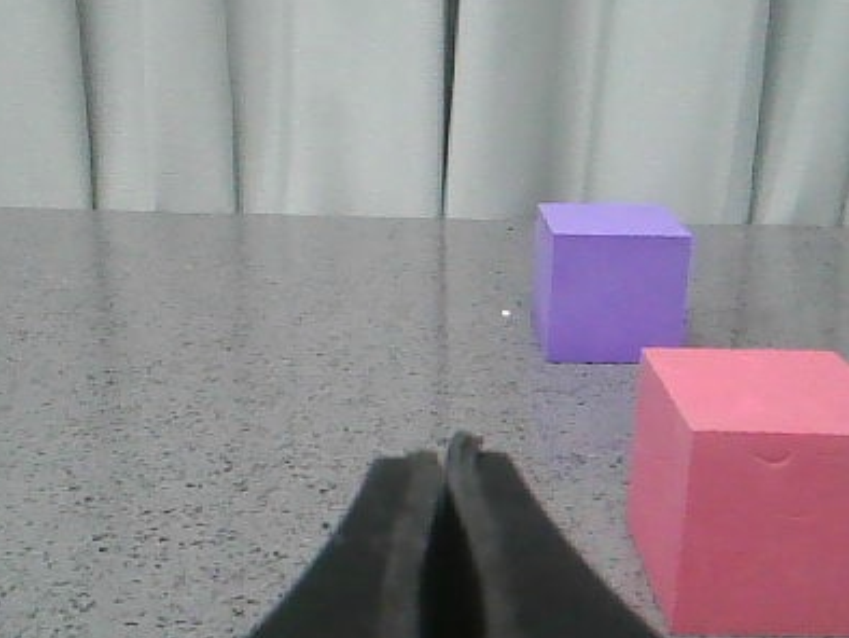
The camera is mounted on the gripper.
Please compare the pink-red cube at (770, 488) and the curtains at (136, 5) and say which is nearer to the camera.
pink-red cube

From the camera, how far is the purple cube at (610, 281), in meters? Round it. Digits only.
0.46

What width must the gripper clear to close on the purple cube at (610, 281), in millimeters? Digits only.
67

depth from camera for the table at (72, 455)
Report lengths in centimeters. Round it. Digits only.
38

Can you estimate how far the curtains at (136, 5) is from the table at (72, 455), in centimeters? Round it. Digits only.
39

